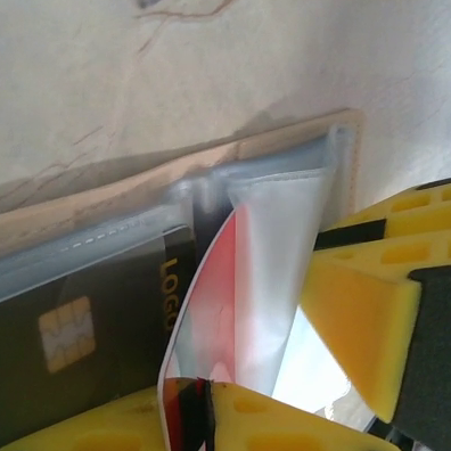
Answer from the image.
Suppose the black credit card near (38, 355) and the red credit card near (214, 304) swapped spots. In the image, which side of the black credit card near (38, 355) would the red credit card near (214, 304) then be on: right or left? left
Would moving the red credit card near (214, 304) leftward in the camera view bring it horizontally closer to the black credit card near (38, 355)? yes
